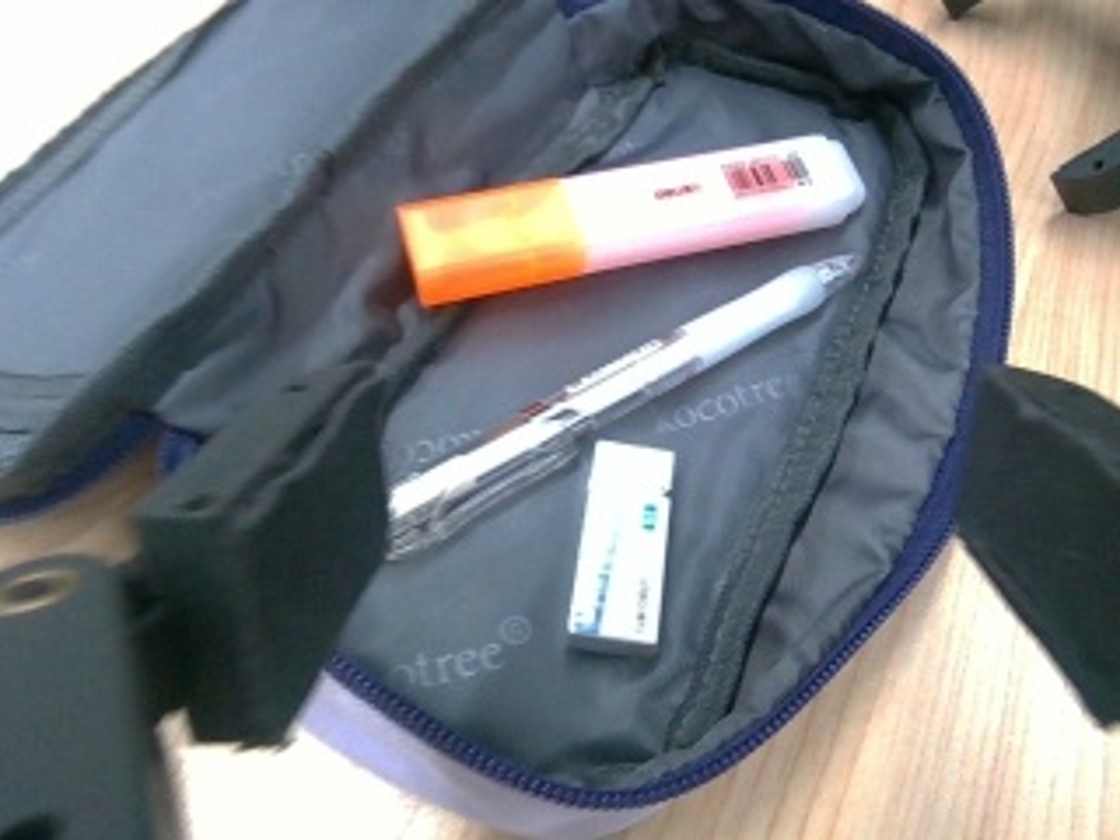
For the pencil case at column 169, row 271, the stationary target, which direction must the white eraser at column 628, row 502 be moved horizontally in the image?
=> left
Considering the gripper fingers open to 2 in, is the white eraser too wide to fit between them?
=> no
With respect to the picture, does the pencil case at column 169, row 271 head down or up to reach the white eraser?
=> down
